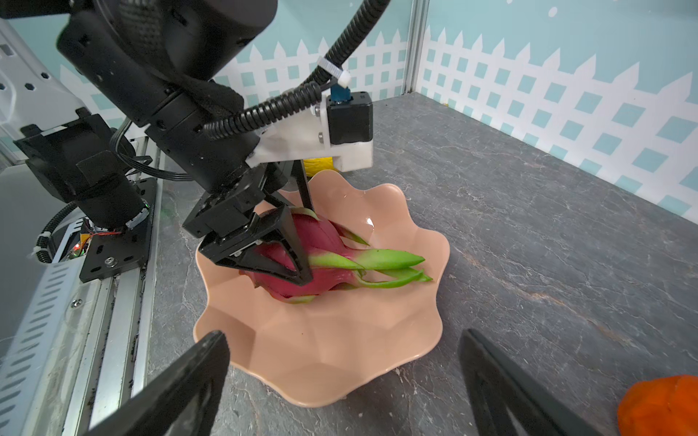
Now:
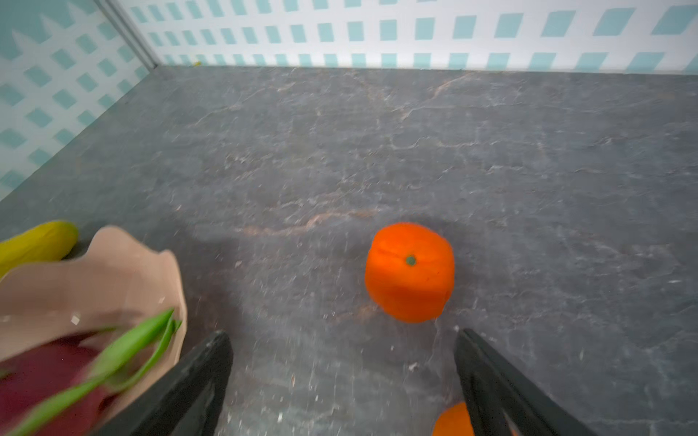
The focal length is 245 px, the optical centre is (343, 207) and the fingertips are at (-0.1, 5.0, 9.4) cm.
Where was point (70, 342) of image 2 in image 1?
[338, 230]
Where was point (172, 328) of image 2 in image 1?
[417, 277]
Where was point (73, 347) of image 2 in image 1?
[342, 233]
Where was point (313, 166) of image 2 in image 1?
[551, 249]
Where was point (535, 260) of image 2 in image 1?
out of view
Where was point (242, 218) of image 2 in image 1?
[464, 243]
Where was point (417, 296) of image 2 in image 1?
out of view
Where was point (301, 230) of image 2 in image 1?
[525, 295]
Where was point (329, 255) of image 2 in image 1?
[554, 342]
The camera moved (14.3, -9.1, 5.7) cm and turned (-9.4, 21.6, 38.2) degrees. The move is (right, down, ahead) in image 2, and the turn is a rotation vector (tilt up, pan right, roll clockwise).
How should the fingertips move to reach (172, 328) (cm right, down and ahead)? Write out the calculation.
Match in image 1: (417, 277)
Lens distortion: small
With the camera's turn undone = (417, 277) rotated by (9.4, -21.6, -38.2) degrees = (341, 208)
Shift in x = 341 - 172 = 169 px
Pixels from centre = 341 - 343 = -2 px
Depth = (focal length * move right - pixels from centre * move ahead) / shift = (245 * 14.3 - (-2) * 5.7) / 169 = (3503.5 - (-11.4)) / 169 = 3514.9 / 169 = 20.8 cm
Right of the camera: about -14.5 cm
Down from the camera: about 9.7 cm
From the fingertips = (right, down, depth) - fingertips = (-14.5, 9.7, 20.8) - (-0.1, 5.0, 9.4) = (-14.4, 4.7, 11.4) cm
Would the fingertips close on that exact spot? no
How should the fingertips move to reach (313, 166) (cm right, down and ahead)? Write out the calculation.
Match in image 1: (551, 249)
Lens distortion: small
With the camera's turn undone = (551, 249) rotated by (9.4, -21.6, -38.2) degrees = (408, 120)
Shift in x = 408 - 313 = 95 px
Pixels from centre = 408 - 343 = 65 px
Depth = (focal length * move right - pixels from centre * move ahead) / shift = (245 * 14.3 - 65 * 5.7) / 95 = (3503.5 - 370.5) / 95 = 3133 / 95 = 33.0 cm
Right of the camera: about -4.0 cm
Down from the camera: about -5.1 cm
From the fingertips = (right, down, depth) - fingertips = (-4.0, -5.1, 33.0) - (-0.1, 5.0, 9.4) = (-3.9, -10.1, 23.6) cm
Would the fingertips close on that exact spot? no
